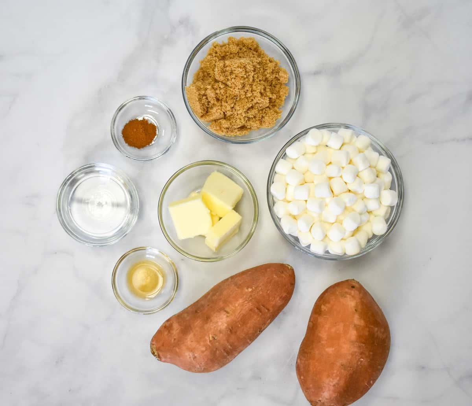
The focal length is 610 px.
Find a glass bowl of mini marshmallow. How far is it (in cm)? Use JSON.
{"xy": [334, 191], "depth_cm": 51.4}
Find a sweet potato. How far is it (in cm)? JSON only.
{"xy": [224, 318], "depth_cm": 52.5}
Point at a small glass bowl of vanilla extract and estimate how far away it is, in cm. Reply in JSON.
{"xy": [144, 280], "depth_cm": 57.2}
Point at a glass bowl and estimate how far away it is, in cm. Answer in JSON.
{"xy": [394, 187], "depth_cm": 55.3}
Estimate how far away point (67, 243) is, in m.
0.580
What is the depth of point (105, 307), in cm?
57.7
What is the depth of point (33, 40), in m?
0.584
